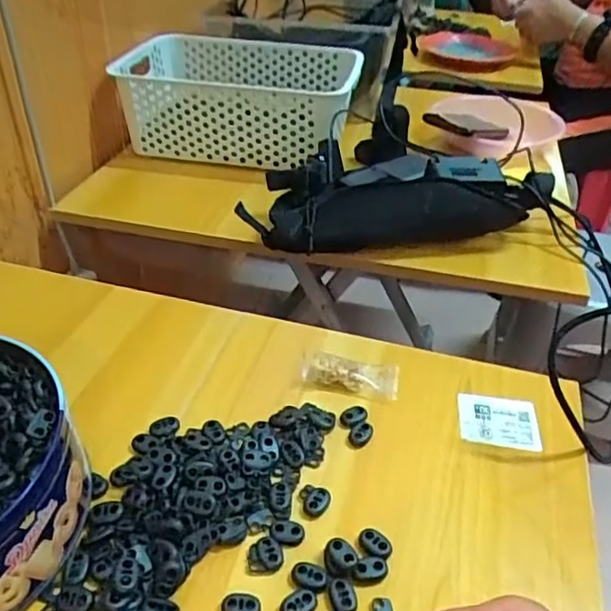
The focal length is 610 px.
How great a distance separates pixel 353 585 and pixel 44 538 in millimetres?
178

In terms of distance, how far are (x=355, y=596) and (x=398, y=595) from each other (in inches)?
1.01

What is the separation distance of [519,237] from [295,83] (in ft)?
1.480

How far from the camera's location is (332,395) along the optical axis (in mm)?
484

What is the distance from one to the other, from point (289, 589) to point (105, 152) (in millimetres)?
645

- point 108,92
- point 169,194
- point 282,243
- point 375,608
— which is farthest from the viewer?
point 169,194

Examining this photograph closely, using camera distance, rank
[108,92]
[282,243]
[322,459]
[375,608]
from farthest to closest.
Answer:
[108,92] → [282,243] → [322,459] → [375,608]

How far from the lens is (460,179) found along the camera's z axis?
0.633 metres

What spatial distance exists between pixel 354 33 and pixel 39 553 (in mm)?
795

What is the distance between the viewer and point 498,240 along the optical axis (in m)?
0.674

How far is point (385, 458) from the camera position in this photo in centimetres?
43.2

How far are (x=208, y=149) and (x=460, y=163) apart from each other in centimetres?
33.6

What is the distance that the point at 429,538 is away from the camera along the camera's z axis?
1.273ft

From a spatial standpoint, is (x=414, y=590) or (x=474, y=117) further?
(x=474, y=117)

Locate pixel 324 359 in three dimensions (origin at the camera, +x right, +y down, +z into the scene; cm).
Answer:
(1.5, 4.3, 48.8)

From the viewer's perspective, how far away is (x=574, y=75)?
4.153ft

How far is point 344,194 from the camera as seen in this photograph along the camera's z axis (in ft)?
2.076

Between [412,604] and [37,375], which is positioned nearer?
[412,604]

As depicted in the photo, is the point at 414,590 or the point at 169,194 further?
the point at 169,194

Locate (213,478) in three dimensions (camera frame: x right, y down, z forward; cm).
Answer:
(-6.0, 11.3, 39.7)

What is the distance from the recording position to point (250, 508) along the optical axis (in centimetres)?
39.4

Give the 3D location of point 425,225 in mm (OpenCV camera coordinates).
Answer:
(130, -87, 655)

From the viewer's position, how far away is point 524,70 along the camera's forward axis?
123.9 cm
